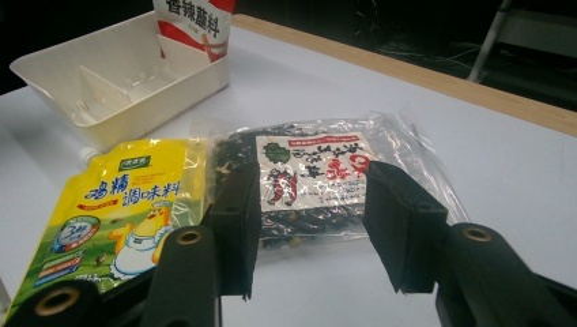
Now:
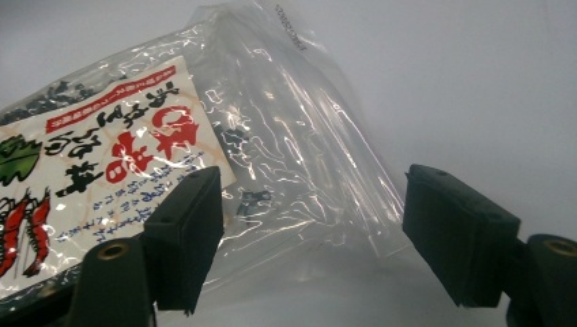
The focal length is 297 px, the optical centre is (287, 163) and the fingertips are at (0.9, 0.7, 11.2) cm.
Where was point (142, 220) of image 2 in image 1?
[343, 199]
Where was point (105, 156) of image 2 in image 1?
[325, 166]
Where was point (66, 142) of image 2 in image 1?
[302, 153]
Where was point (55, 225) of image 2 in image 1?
[299, 188]
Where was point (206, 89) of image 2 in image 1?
[377, 152]
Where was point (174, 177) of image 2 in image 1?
[361, 186]
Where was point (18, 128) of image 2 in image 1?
[274, 139]
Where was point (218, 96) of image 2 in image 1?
[383, 157]
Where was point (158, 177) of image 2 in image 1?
[352, 184]
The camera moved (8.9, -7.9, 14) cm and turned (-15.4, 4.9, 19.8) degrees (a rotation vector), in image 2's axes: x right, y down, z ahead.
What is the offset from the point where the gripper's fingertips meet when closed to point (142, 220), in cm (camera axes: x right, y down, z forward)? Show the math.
In image 1: (343, 199)
Lens distortion: small
Without the rotation = (343, 199) rotated by (15.4, -4.9, -19.8) degrees = (313, 103)
Parallax in x = 313 - 142 = 171 px
Pixels from centre = 313 - 287 = 26 px
Depth = (focal length × move right - pixels from centre × move ahead) / parallax = (297 × 8.9 - 26 × 14) / 171 = (2643.3 - 364) / 171 = 2279.3 / 171 = 13.3 cm
Right of the camera = (x - centre x) × depth / focal length = (142 - 287) × 13.3 / 297 = -6.5 cm
Down from the camera = (y - centre y) × depth / focal length = (220 - 163) × 13.3 / 297 = 2.6 cm
From the fingertips = (right, down, depth) - fingertips = (-6.5, 2.6, 13.3) - (0.9, 0.7, 11.2) = (-7.4, 1.9, 2.1) cm
Is that point where the fingertips would close? no
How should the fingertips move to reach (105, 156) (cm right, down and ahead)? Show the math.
In image 1: (325, 166)
Lens distortion: small
Without the rotation = (325, 166) rotated by (15.4, -4.9, -19.8) degrees = (285, 77)
Parallax in x = 285 - 105 = 180 px
Pixels from centre = 285 - 287 = -2 px
Depth = (focal length × move right - pixels from centre × move ahead) / parallax = (297 × 8.9 - (-2) × 14) / 180 = (2643.3 - (-28)) / 180 = 2671.3 / 180 = 14.8 cm
Right of the camera = (x - centre x) × depth / focal length = (105 - 287) × 14.8 / 297 = -9.1 cm
Down from the camera = (y - centre y) × depth / focal length = (156 - 163) × 14.8 / 297 = -0.3 cm
From the fingertips = (right, down, depth) - fingertips = (-9.1, -0.3, 14.8) - (0.9, 0.7, 11.2) = (-10.0, -1.0, 3.6) cm
Is that point where the fingertips would close? no
